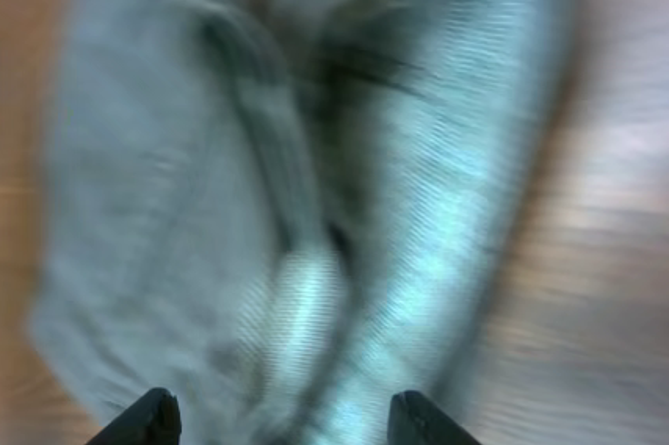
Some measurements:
Query: how much to nudge the hand left or right for the grey fabric @ <118, 140>
Result: left 4.0in
Query: Is the grey fabric @ <118, 140> beyond where the jaws end up after a 4.5in advance along their pointing direction? True or false?
Result: true
